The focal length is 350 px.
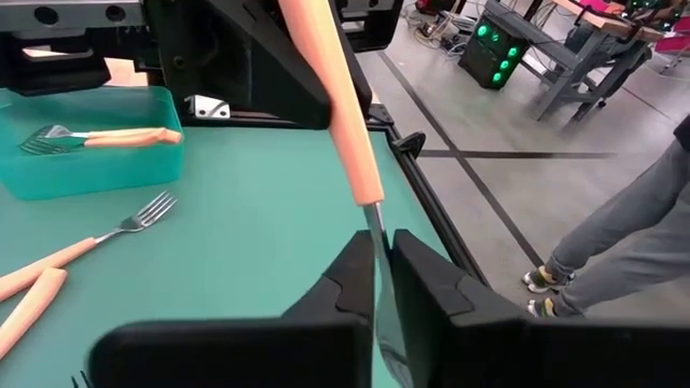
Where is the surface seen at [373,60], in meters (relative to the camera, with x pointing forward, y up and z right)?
(3.036, 1.142, 0.257)

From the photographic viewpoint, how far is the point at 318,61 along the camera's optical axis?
10.9 cm

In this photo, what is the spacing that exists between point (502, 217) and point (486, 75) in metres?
1.810

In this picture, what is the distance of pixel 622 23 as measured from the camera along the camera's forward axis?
8.542 feet

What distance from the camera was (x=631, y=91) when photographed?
4.267m

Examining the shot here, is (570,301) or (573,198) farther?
(573,198)

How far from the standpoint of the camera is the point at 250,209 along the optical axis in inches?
17.86

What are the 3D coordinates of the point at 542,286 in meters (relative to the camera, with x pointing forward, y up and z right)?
(1.635, -0.447, 0.940)

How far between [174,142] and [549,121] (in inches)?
136.09

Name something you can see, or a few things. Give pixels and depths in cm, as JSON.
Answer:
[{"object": "handle", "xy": [341, 102], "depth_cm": 10.8}]

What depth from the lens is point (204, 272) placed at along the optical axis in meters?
0.377

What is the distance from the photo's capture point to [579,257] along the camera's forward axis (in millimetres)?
1489

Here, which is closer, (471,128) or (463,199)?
(463,199)

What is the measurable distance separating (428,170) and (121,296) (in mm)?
1920

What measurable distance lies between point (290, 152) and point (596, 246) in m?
1.450

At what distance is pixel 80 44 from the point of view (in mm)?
138

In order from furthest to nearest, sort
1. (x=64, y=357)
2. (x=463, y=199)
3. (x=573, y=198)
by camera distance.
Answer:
(x=573, y=198), (x=463, y=199), (x=64, y=357)

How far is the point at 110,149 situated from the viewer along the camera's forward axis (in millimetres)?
387
